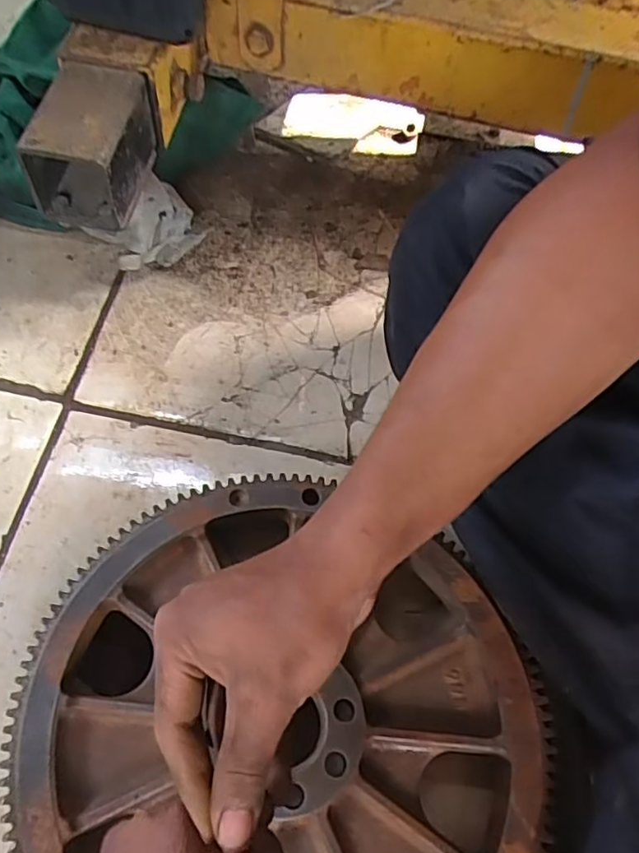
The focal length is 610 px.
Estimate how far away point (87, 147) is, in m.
0.42
